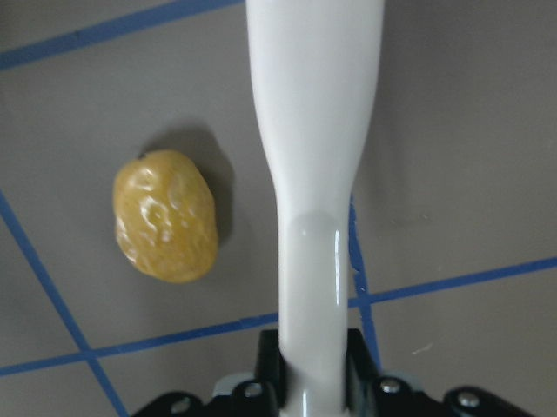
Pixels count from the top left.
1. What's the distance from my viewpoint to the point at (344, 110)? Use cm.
13 cm
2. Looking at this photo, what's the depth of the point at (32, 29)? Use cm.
24 cm
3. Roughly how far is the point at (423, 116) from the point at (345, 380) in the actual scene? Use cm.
19 cm
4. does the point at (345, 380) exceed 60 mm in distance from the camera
yes
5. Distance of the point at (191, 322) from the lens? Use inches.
13 in
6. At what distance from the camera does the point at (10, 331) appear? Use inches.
13 in
